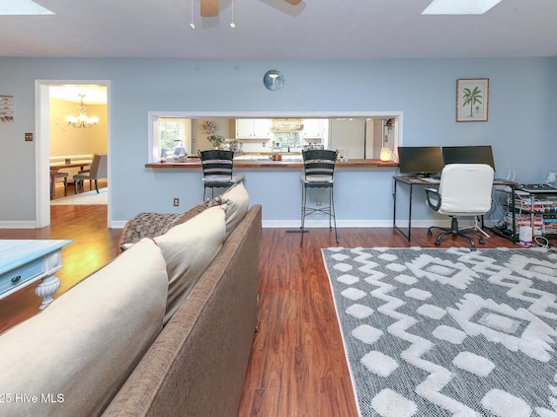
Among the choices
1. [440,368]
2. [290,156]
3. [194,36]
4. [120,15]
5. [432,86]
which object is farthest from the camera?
[290,156]

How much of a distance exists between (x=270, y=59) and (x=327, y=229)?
97.2 inches

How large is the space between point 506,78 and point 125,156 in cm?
536

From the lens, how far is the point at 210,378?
0.92 metres

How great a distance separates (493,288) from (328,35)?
3.01 metres

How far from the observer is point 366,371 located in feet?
5.81

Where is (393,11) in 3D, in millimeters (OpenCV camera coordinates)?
(1047, -1794, 3310)

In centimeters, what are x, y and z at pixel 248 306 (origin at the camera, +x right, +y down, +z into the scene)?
(-14, 47, 176)

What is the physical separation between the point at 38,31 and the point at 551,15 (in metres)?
5.13

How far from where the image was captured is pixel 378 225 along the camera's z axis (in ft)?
17.1

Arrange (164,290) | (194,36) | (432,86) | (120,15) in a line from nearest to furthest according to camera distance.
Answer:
1. (164,290)
2. (120,15)
3. (194,36)
4. (432,86)

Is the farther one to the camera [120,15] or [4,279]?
[120,15]

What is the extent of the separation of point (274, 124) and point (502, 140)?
5032mm

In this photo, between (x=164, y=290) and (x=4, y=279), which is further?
(x=4, y=279)

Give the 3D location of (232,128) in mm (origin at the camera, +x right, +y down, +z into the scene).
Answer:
(-1137, -1994, 9226)

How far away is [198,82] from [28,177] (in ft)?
8.89

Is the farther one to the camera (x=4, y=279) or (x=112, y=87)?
(x=112, y=87)

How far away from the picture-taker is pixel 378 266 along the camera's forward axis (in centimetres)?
336

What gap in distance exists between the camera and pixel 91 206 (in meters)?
7.02

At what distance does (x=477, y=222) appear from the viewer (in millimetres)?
4907

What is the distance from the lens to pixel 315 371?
71.8 inches

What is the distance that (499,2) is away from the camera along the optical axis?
311cm

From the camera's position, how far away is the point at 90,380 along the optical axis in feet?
1.85
